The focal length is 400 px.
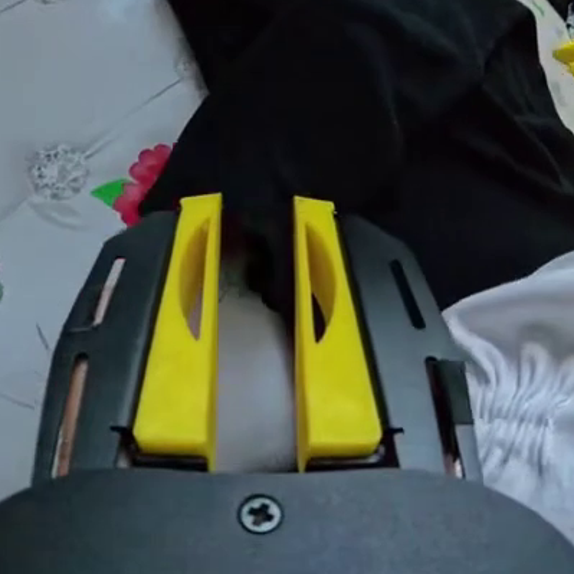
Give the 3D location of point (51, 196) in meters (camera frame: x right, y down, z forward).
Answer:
(-0.161, -0.056, 0.242)

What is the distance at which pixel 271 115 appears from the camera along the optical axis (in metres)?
0.296

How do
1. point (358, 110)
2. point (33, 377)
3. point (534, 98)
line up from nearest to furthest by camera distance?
point (33, 377) < point (358, 110) < point (534, 98)

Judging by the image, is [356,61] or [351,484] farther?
[356,61]

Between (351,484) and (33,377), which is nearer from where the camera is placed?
(351,484)

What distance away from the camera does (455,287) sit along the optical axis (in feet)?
1.274

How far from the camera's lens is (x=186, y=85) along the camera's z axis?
0.953 feet

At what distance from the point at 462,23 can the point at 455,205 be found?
268 mm

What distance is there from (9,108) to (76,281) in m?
0.134

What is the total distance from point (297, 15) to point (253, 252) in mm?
212

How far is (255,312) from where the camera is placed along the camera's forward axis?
299 millimetres

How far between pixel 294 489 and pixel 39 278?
9.56 inches

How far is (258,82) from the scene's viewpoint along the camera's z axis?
0.292m

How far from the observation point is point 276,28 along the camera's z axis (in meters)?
0.293

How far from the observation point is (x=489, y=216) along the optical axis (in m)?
0.420

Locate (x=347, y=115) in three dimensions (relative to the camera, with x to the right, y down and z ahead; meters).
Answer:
(0.053, -0.143, 0.320)

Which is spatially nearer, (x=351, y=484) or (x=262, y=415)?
(x=351, y=484)

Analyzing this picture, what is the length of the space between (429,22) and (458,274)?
300 millimetres

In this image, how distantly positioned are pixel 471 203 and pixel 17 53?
1.485 ft

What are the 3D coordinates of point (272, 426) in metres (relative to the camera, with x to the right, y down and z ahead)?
(-0.010, 0.106, 0.301)

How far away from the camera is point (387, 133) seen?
1.086 ft

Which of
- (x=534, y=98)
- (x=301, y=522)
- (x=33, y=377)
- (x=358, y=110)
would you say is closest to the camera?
(x=301, y=522)

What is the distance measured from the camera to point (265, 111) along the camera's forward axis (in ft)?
0.966
